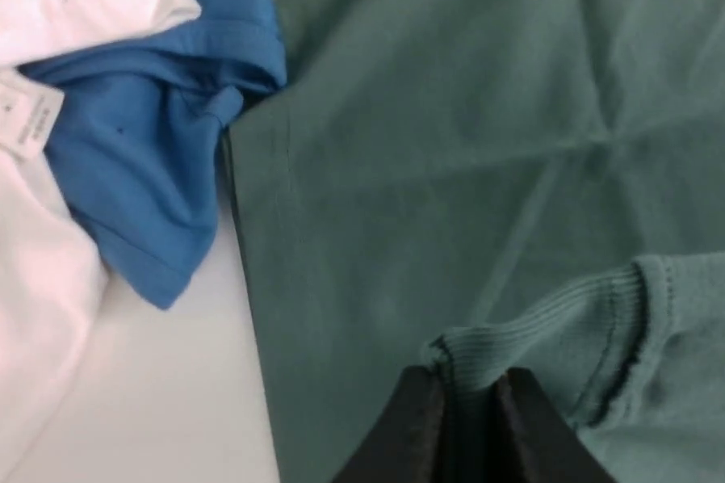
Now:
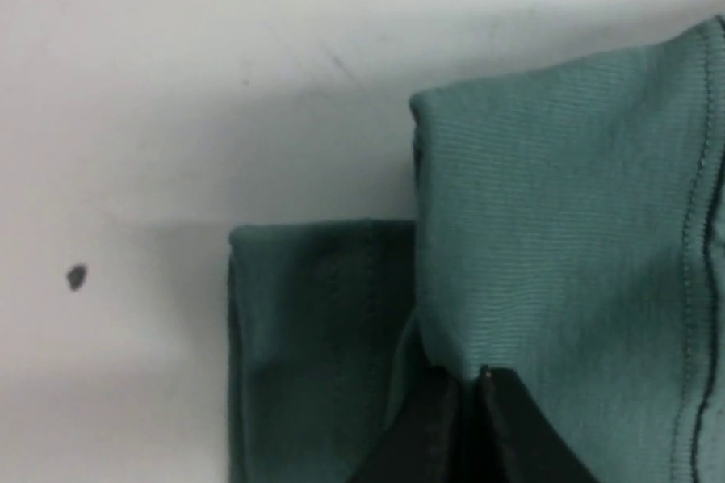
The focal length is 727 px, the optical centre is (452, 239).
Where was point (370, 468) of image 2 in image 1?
on the gripper
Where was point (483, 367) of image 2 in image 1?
on the gripper
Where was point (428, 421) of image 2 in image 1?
on the gripper
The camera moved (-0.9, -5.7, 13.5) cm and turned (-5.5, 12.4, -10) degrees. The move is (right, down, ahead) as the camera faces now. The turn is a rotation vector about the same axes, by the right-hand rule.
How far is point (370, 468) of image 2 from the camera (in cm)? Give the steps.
Same point in image 1: it moves with the camera, so can't triangulate
Depth ≈ 8.4 cm
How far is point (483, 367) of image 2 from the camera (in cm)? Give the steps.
Same point in image 1: it moves with the camera, so can't triangulate
Depth ≈ 11.5 cm
